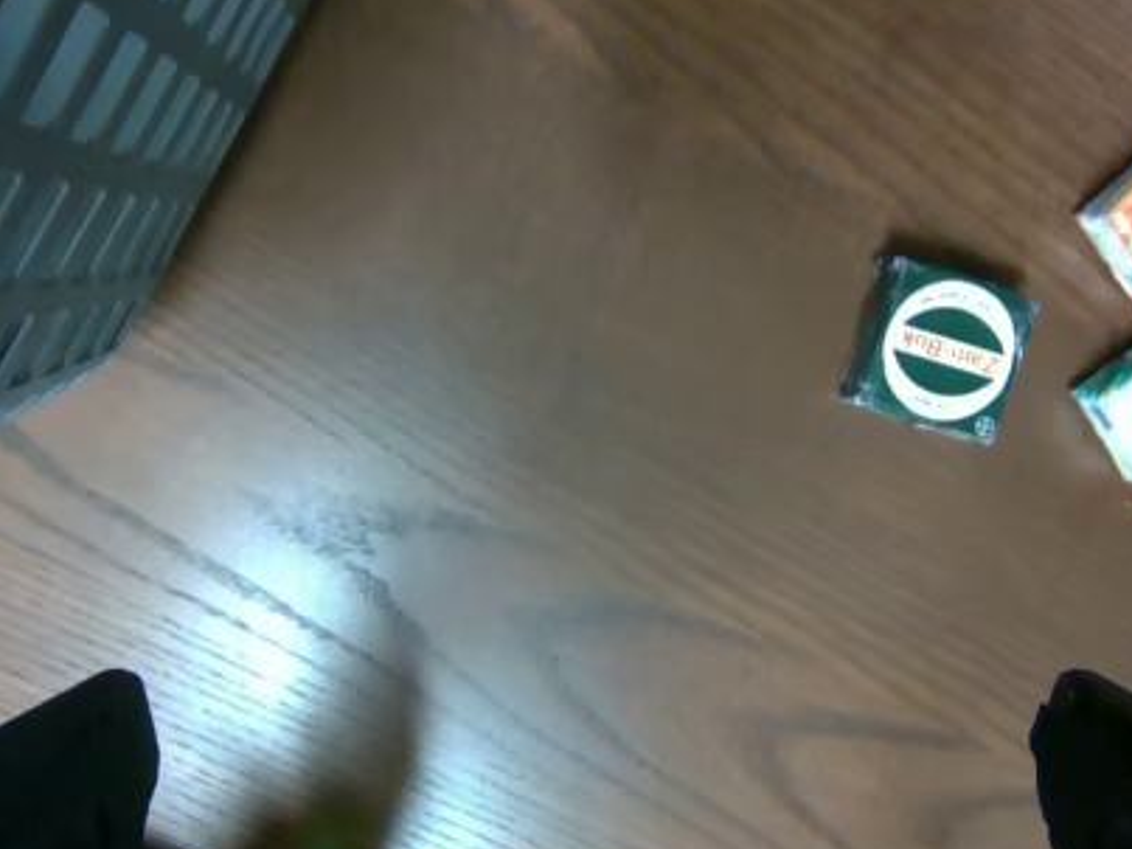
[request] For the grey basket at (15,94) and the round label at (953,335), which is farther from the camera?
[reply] The round label
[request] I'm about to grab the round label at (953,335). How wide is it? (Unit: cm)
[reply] 5.4 cm
